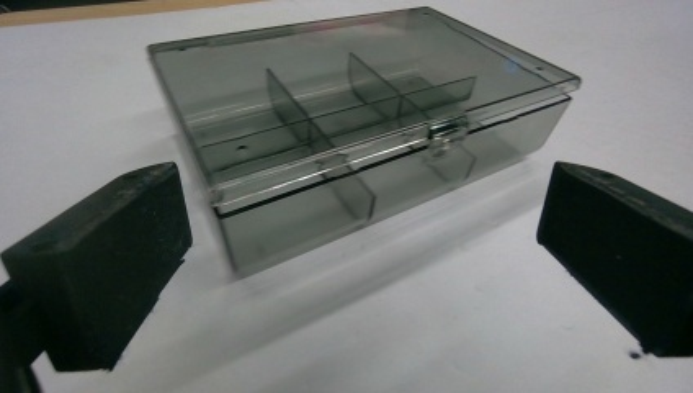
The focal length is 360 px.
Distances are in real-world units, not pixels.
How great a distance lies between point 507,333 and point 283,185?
0.346ft

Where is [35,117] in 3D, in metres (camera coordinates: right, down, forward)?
(-0.185, -0.047, 0.209)

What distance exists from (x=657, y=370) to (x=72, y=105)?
327 mm

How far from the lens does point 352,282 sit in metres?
0.151

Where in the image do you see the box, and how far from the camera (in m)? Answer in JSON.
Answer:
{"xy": [352, 123], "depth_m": 0.221}

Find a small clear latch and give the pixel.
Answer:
(445,135)

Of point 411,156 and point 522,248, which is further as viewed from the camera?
point 522,248

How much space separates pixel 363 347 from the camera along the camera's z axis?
0.435ft

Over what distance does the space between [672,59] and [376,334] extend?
1.346ft

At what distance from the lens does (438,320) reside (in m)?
0.142

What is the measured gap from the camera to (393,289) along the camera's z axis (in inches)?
5.93

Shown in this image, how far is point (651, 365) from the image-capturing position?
136mm

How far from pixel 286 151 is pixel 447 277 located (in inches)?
4.32

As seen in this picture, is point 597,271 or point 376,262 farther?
point 376,262

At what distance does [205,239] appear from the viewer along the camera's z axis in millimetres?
159

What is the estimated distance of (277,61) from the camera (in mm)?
214

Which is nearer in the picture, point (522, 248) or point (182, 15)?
point (522, 248)

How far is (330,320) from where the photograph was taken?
0.139m

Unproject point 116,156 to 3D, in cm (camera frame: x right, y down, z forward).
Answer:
(-12.5, -2.2, 19.2)
